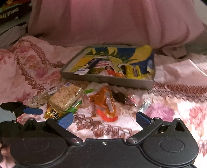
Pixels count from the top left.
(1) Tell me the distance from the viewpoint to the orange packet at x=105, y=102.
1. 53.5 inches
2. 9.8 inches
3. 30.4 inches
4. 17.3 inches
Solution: 2
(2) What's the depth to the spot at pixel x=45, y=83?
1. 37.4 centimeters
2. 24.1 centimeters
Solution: 1
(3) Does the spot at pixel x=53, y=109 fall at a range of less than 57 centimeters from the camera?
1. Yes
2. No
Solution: 1
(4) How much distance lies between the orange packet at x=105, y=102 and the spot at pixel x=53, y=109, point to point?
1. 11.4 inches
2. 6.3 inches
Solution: 2
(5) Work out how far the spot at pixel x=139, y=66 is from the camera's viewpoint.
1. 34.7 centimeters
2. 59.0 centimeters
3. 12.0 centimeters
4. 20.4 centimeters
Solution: 1
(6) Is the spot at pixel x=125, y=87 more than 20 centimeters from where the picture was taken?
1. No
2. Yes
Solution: 2
